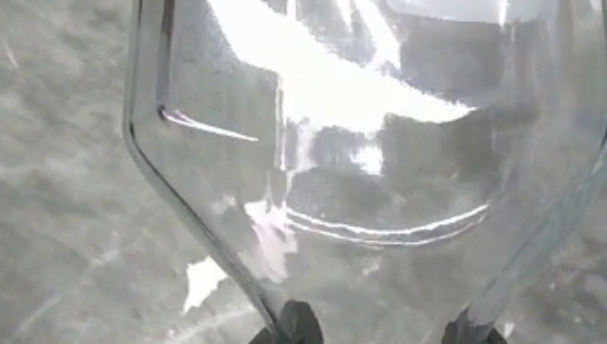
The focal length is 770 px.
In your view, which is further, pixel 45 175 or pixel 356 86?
pixel 45 175

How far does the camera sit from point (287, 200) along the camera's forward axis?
0.105 m

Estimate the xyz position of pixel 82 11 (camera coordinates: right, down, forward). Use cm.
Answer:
(-7.2, -5.3, 27.9)

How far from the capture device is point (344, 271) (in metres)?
0.107

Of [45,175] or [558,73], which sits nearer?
[558,73]

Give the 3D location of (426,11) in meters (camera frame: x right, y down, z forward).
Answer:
(0.016, -0.020, 0.098)

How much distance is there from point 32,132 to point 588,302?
19.1 cm

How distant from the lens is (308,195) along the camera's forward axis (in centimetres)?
10.4

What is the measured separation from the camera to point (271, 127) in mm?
104

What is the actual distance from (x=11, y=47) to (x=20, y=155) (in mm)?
38

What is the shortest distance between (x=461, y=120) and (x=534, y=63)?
12 mm

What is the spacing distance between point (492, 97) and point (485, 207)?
0.047 ft

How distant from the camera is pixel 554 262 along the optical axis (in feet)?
0.743

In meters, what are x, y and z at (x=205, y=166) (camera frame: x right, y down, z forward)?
(-0.013, -0.001, 0.108)

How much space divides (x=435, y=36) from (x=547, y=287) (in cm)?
14.9

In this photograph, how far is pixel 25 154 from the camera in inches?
10.89

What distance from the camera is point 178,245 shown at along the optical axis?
10.16 inches

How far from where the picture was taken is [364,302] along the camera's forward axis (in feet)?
0.358

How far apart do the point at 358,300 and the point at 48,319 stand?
7.22 inches

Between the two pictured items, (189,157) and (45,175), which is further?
(45,175)

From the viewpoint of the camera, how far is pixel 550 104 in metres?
0.095
